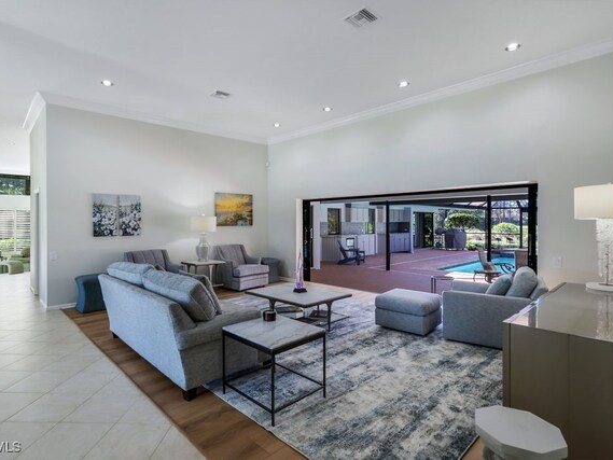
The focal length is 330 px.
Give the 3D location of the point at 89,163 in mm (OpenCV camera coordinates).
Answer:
(-3758, -1158, 5566)

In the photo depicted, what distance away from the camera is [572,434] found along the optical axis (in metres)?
1.78

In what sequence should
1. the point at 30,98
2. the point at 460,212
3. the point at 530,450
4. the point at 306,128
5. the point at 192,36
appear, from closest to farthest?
1. the point at 530,450
2. the point at 192,36
3. the point at 30,98
4. the point at 306,128
5. the point at 460,212

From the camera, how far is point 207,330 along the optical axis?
8.75ft

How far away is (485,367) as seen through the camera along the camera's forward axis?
327 cm

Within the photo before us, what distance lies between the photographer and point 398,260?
492 inches

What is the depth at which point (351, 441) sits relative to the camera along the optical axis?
2138 mm

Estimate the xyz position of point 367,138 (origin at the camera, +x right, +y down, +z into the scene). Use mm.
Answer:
(1167, -1756, 6416)

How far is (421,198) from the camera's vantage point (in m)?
7.19

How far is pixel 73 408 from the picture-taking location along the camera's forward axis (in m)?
2.45

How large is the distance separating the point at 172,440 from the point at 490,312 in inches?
132

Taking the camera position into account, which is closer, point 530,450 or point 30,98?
point 530,450

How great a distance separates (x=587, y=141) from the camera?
424cm

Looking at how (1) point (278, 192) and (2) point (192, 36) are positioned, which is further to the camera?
(1) point (278, 192)

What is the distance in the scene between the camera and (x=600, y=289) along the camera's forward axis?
306cm

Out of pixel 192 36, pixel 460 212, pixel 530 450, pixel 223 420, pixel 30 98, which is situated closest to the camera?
pixel 530 450

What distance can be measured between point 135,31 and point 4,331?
13.7 ft

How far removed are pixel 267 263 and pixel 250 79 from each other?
4123 millimetres

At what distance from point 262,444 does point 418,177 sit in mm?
4814

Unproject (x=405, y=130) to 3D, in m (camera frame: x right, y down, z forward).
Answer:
(1.72, -1.73, 5.88)

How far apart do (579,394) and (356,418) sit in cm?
131

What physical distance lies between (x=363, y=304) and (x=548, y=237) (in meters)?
2.80

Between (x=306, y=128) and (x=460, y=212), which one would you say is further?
(x=460, y=212)
